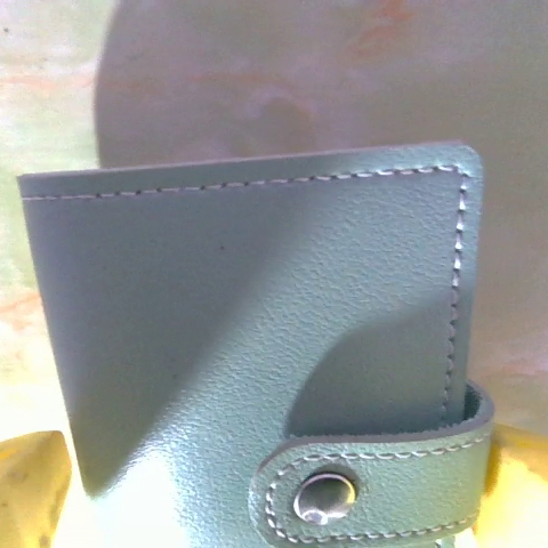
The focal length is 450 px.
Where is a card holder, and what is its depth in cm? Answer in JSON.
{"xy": [250, 331], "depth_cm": 7.0}
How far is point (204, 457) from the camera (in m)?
0.076
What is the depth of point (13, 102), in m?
0.085
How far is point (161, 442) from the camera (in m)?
0.076
